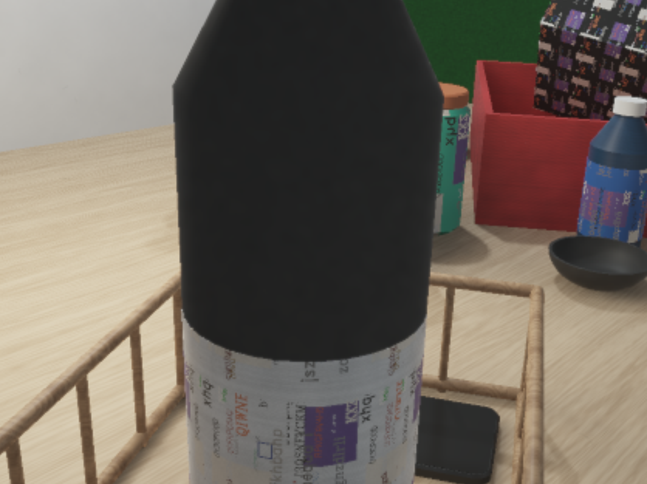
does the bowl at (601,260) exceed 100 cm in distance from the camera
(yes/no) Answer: No
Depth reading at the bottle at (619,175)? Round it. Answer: 72 cm
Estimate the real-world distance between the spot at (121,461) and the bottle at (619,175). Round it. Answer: 52 cm
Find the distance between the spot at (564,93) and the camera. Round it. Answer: 104 cm
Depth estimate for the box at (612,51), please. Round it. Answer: 91 cm
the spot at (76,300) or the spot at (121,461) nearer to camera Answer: The spot at (121,461)
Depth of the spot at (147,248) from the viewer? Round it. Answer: 74 cm
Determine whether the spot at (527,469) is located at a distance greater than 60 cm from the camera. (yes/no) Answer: No
